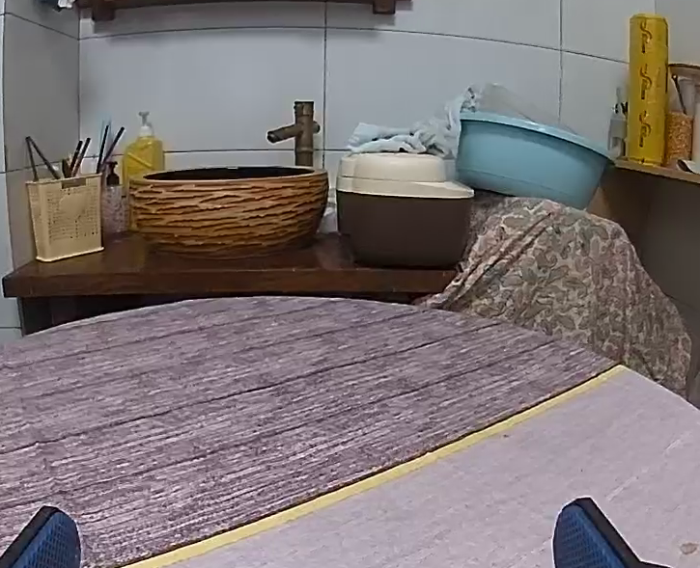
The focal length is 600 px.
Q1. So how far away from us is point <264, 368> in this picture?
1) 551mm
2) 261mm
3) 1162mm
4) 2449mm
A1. 1

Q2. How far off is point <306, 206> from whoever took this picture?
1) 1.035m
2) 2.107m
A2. 1

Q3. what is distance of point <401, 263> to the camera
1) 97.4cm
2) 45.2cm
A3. 1

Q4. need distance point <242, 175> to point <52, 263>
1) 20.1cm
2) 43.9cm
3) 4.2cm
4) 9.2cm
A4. 2

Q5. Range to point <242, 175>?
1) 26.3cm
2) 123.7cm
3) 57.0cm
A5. 2

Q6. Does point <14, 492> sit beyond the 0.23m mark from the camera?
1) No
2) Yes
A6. 2

